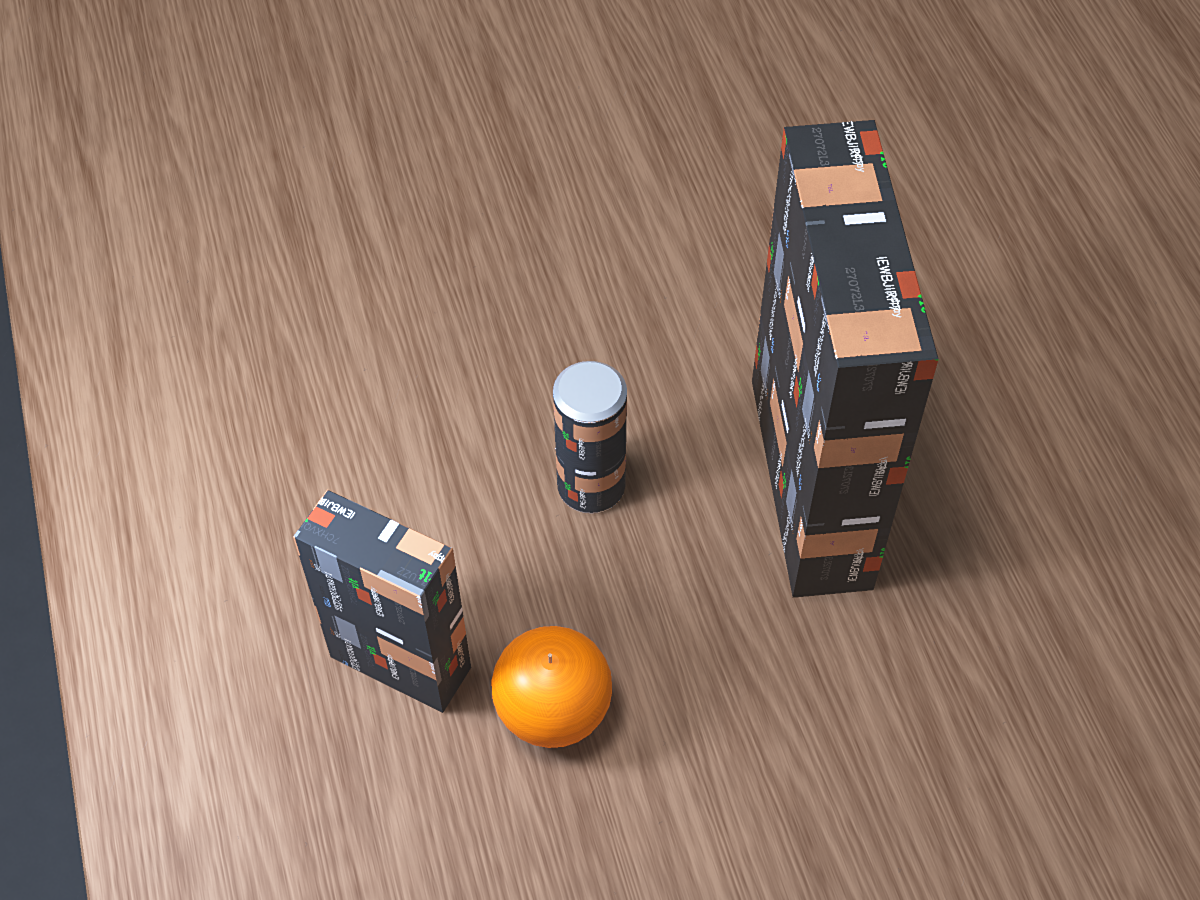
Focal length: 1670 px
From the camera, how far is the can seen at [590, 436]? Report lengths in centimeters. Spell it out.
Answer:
One hundred nineteen centimetres.
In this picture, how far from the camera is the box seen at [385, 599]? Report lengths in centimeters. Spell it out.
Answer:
One hundred eight centimetres.
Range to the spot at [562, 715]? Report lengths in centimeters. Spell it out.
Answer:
One hundred thirteen centimetres.
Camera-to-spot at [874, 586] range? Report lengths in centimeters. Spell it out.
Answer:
One hundred twenty-five centimetres.
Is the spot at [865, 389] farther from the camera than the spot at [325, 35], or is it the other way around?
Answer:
The spot at [325, 35].
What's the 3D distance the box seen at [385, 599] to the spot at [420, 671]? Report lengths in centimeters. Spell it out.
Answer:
Nine centimetres.
